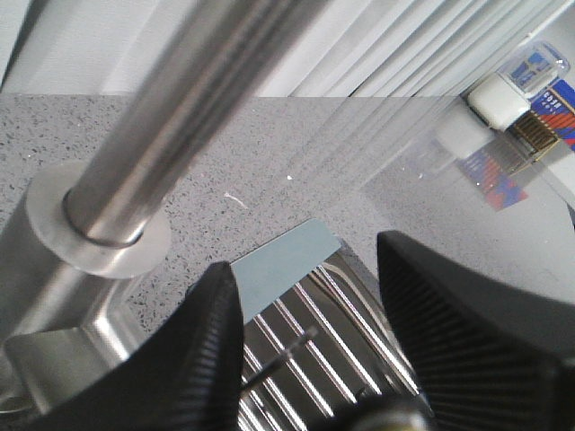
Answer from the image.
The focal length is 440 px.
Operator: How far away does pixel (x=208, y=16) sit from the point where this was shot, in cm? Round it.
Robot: It's 10 cm away.
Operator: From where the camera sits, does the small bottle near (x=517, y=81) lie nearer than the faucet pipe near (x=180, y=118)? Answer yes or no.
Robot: No
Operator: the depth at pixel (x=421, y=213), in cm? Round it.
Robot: 59 cm.
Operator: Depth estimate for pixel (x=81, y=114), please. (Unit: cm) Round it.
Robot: Looks like 28 cm.
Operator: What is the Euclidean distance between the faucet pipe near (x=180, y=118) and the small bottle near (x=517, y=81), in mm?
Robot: approx 1619 mm
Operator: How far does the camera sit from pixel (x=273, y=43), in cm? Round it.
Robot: Depth: 10 cm.
